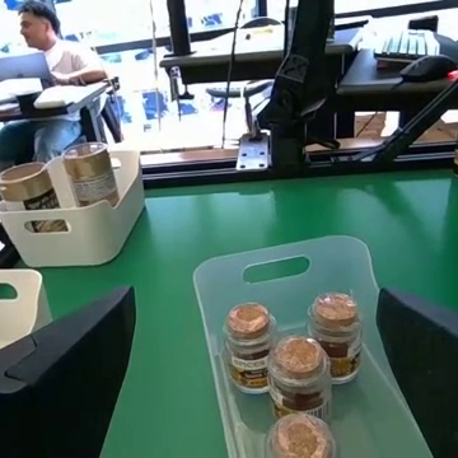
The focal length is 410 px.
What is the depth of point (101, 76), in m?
2.376
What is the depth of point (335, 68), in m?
0.965
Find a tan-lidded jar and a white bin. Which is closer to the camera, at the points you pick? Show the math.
Tan-lidded jar: pixel (249, 319), depth: about 28.8 cm
White bin: pixel (99, 223), depth: about 47.0 cm
Depths: 28.8 < 47.0
Closer: tan-lidded jar
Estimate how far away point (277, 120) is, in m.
0.629
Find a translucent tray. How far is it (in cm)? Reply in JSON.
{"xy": [374, 426], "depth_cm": 28.1}
